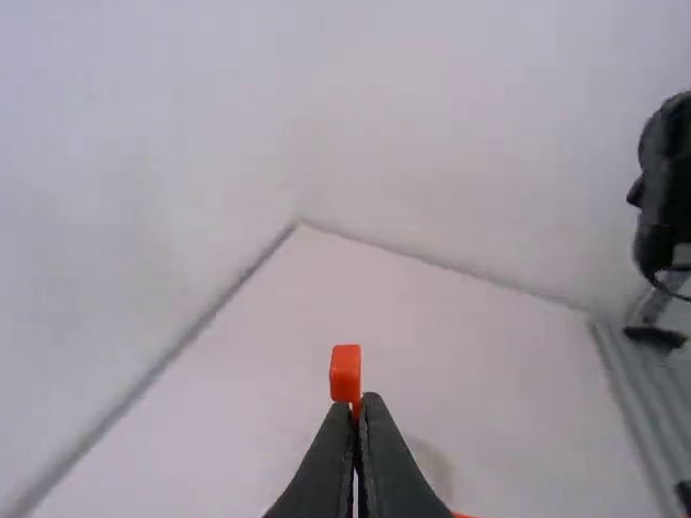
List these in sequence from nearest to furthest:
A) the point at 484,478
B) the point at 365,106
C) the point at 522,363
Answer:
the point at 484,478 < the point at 522,363 < the point at 365,106

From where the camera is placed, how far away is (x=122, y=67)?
1.294 feet

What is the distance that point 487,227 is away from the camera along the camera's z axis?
0.919 m

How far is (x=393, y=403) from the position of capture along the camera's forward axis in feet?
1.975

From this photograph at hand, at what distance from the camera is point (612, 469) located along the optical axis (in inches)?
22.57

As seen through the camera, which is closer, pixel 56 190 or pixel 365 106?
pixel 56 190

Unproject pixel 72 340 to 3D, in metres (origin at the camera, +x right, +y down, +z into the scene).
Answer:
(-0.269, 0.080, 0.424)

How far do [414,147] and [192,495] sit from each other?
0.722 m

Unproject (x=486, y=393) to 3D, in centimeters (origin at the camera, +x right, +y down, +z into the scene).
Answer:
(22.0, 21.0, 65.5)

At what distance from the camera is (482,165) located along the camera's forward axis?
86.7cm

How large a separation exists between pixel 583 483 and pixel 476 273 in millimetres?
501

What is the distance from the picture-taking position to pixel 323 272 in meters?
0.869

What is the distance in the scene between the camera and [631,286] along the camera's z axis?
88.6 cm

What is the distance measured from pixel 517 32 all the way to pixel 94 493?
904 mm

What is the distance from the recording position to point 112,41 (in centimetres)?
37.5

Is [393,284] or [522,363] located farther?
[393,284]

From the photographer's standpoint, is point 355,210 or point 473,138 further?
point 355,210

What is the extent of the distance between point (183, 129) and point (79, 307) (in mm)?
229

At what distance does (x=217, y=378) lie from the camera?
58.5cm

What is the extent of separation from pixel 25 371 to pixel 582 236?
92.7cm

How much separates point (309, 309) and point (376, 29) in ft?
1.778

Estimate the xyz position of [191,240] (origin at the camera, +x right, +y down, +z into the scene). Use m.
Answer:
(-0.212, -0.025, 0.592)

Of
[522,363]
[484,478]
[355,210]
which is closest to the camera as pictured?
[484,478]
